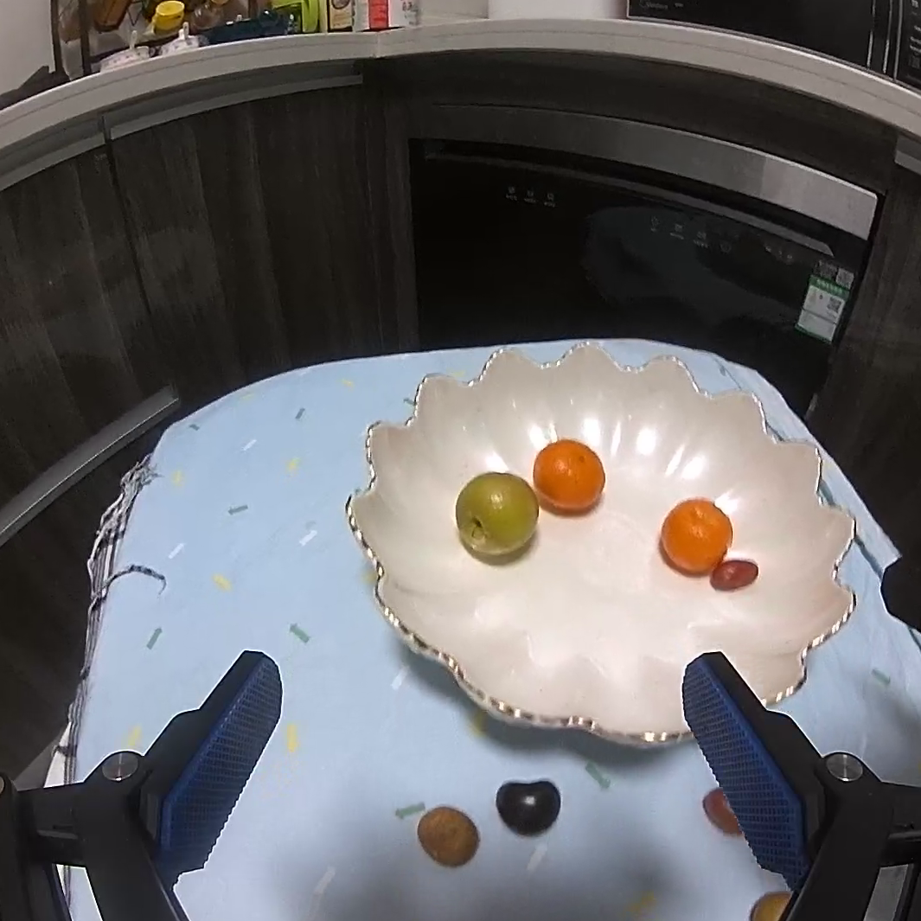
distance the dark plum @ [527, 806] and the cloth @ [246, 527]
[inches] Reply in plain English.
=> distance from the dark plum @ [527, 806] to the cloth @ [246, 527] is roughly 9.9 inches
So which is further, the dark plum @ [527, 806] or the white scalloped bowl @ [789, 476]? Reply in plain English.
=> In terms of distance to the camera, between the dark plum @ [527, 806] and the white scalloped bowl @ [789, 476] the larger belongs to the white scalloped bowl.
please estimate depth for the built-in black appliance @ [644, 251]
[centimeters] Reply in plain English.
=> Seen from the camera, the built-in black appliance @ [644, 251] lies at a depth of 52.9 centimeters.
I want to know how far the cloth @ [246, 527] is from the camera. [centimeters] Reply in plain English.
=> The depth of the cloth @ [246, 527] is 33.6 centimeters.
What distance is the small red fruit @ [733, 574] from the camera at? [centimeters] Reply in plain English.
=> Measured from the camera, the small red fruit @ [733, 574] is 28.7 centimeters away.
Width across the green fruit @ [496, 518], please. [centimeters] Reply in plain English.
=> Measured across, the green fruit @ [496, 518] comes to 4.7 centimeters.
